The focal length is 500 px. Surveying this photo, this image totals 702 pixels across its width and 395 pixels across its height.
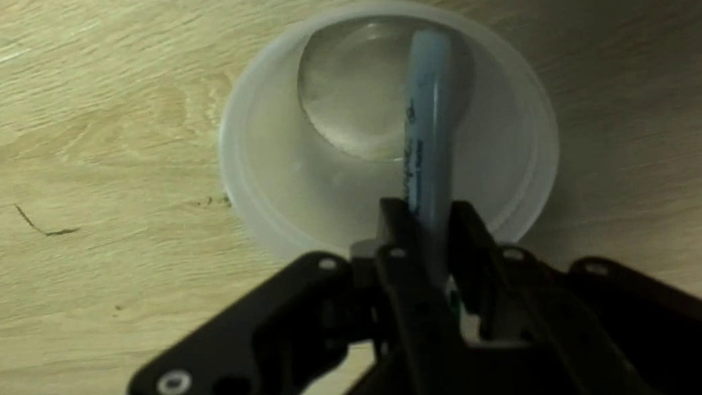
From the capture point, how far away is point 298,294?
108mm

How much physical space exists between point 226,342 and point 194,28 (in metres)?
0.18

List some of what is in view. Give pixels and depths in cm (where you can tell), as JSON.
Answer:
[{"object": "table", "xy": [60, 321], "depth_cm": 36.7}, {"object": "translucent cup", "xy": [266, 133]}, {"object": "wood-grained tabletop", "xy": [81, 160], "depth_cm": 28.1}, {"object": "pen", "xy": [429, 125], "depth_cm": 15.3}]

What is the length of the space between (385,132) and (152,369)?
189 millimetres

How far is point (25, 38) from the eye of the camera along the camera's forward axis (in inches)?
9.42

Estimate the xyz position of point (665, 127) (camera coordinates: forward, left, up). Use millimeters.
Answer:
(246, -151, 34)

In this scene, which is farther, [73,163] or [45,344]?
[45,344]

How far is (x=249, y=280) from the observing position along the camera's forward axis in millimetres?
326

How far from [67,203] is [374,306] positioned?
0.26 metres

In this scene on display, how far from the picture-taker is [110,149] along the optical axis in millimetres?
275

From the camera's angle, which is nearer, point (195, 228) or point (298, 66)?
point (298, 66)

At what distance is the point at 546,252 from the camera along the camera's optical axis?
0.961 feet

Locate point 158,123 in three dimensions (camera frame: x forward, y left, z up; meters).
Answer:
(0.263, 0.105, 0.040)

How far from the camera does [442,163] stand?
0.509ft

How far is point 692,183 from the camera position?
0.26 meters

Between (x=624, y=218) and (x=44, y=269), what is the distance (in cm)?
36.8

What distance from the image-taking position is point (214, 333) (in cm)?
9.5

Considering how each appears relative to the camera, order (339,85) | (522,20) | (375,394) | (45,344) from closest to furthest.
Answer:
(375,394)
(522,20)
(339,85)
(45,344)
